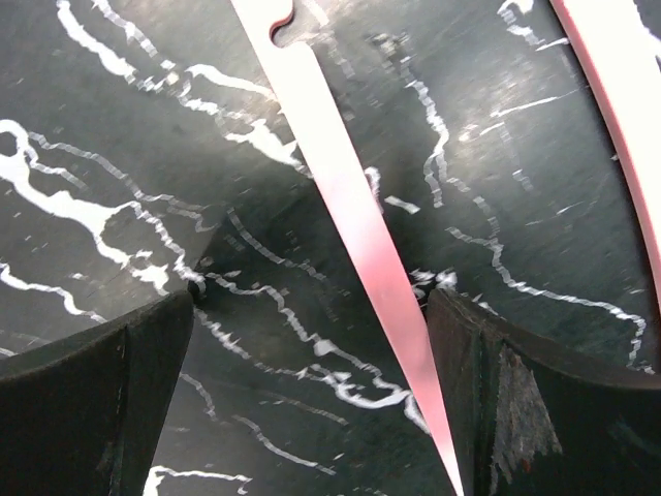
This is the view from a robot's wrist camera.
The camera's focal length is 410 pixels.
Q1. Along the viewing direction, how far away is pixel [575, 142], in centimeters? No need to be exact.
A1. Approx. 13 cm

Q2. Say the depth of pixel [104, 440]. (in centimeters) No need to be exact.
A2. Approx. 9 cm

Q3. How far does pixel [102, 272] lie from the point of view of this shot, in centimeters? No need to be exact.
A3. Approx. 14 cm

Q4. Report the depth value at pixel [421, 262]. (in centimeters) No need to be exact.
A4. Approx. 14 cm

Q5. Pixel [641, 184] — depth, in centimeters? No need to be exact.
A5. Approx. 13 cm

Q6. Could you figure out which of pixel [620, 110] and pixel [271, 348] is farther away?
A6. Pixel [271, 348]

